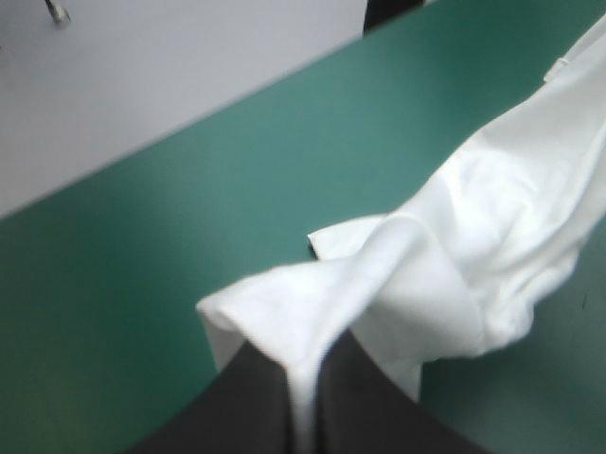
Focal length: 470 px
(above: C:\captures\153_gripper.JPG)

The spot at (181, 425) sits sixty-seven millimetres from the camera.
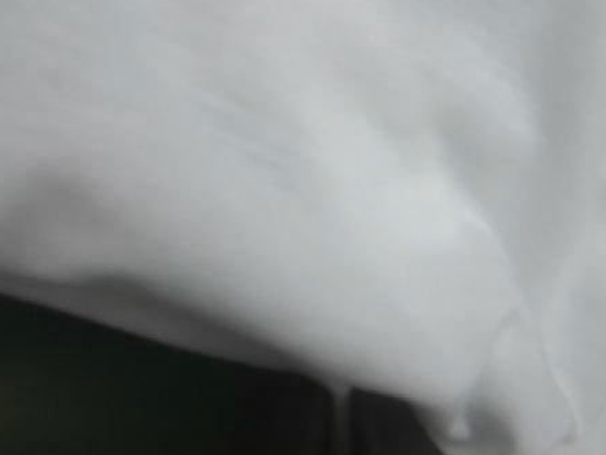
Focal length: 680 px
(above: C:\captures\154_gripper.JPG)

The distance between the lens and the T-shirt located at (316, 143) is ninety-three millimetres.
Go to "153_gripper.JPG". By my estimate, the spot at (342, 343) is ninety-one millimetres from the camera.
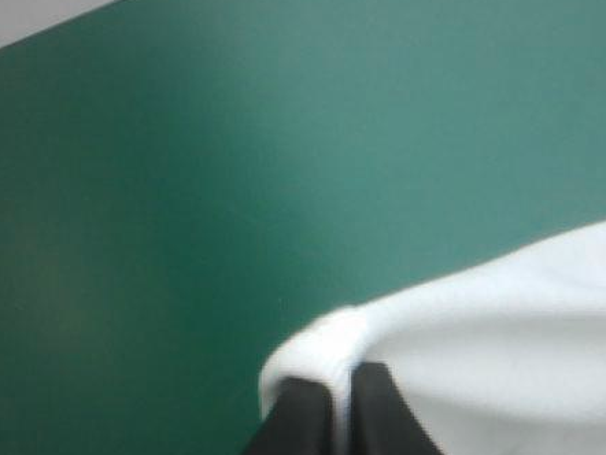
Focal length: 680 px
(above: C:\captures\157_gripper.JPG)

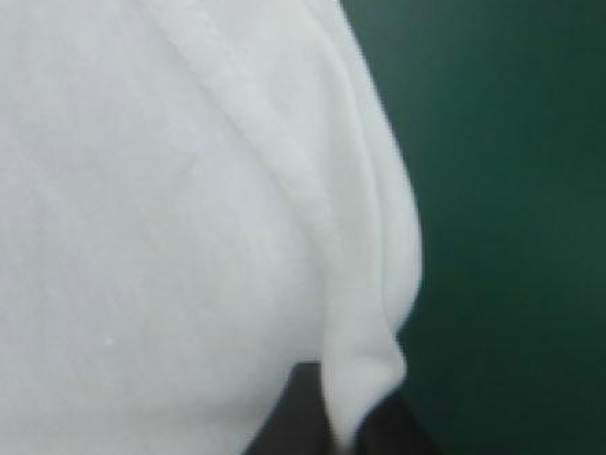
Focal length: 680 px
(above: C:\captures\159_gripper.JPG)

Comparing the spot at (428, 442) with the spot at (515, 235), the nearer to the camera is the spot at (428, 442).
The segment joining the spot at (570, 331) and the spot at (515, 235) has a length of twenty millimetres.
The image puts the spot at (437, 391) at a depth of one hundred twenty-four millimetres.
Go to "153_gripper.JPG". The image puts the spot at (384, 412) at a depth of sixty-nine millimetres.
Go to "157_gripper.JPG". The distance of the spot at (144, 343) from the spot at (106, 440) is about sixty-three millimetres.
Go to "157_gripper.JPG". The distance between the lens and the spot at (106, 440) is four hundred thirty-three millimetres.
